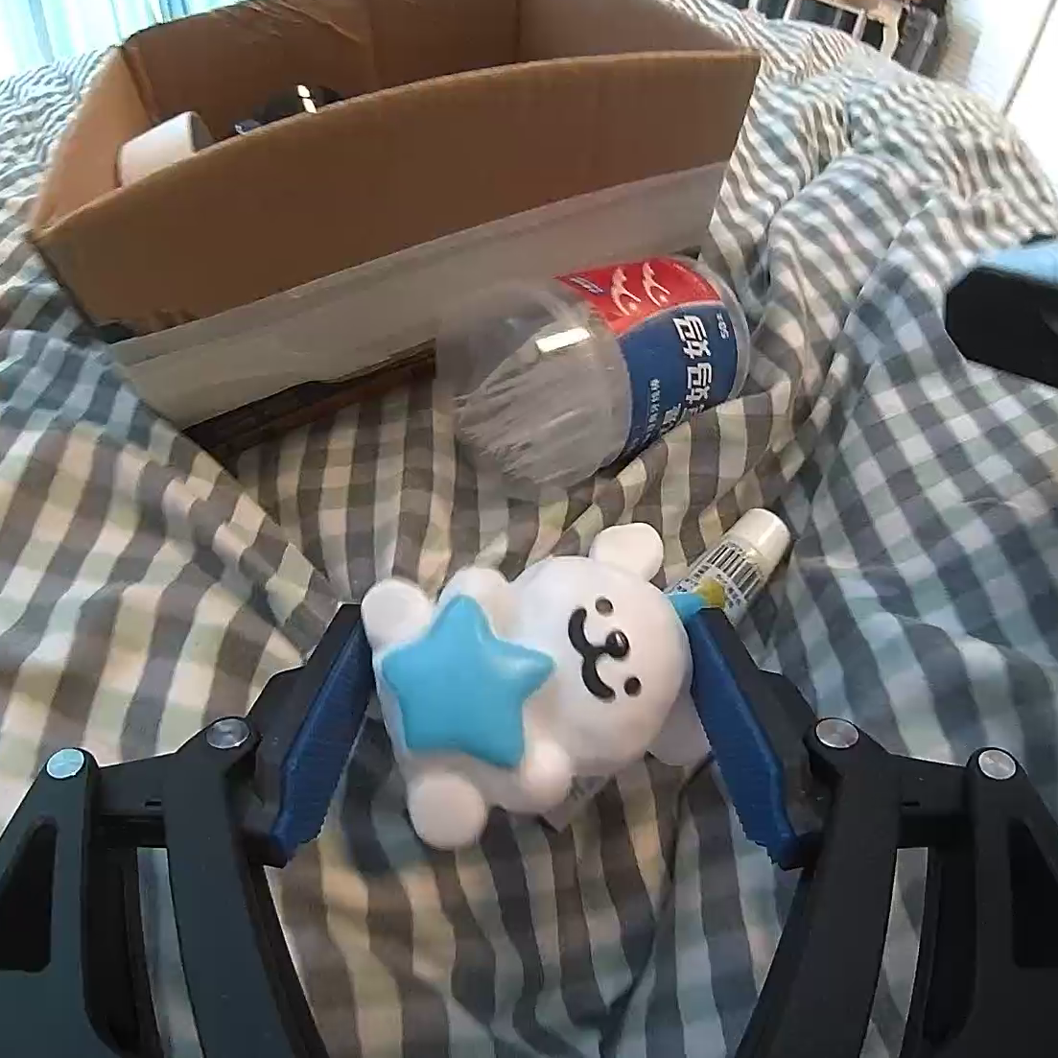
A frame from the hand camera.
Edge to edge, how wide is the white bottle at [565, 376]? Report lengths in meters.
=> Looks like 0.056 meters.
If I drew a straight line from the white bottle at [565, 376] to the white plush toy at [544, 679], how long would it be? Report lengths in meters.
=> Around 0.086 meters, point to point.
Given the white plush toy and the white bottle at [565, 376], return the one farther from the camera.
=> That's the white bottle.
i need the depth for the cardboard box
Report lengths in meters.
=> 0.132 meters or so.
